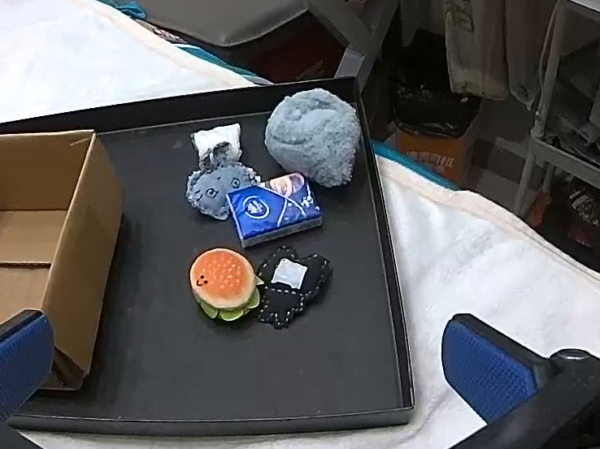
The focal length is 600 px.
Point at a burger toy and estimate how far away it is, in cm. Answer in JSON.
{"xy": [226, 285], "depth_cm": 45.0}
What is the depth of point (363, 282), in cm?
46.6
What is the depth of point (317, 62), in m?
1.006
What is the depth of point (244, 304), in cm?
44.4
